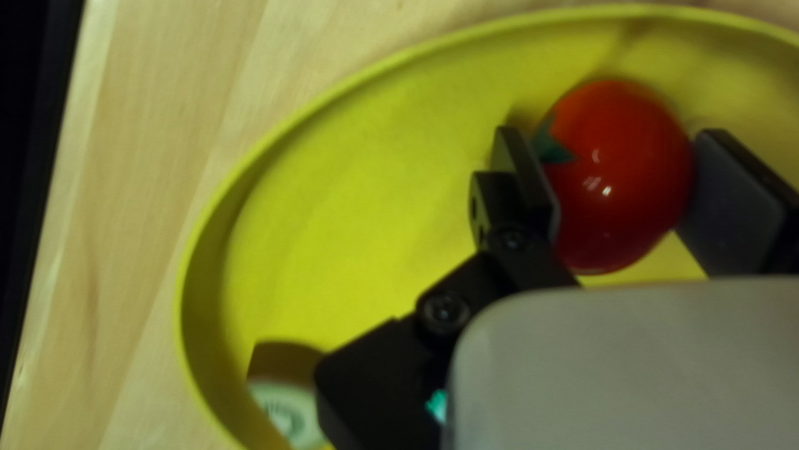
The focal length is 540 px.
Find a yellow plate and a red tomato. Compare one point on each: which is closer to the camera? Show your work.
Yellow plate: at (339, 243), depth ≈ 18.8 cm
Red tomato: at (616, 197), depth ≈ 13.9 cm
Comparison: 13.9 < 18.8
Closer: red tomato
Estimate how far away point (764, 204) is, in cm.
11.9
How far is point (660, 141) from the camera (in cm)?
13.9
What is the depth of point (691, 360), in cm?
6.7
